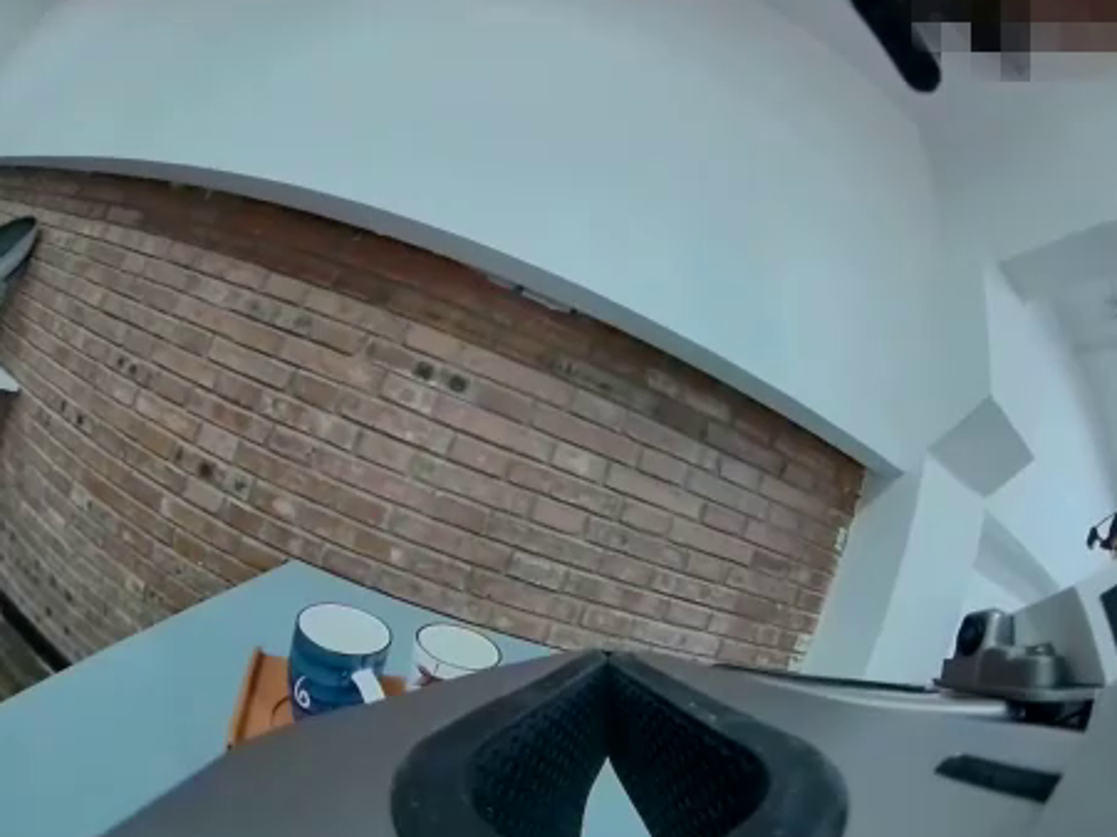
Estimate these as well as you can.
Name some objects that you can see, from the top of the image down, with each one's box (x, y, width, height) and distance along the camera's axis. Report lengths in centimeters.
- blue cup: [287, 604, 104, 117], 21.2 cm
- white cup: [409, 624, 94, 67], 28.4 cm

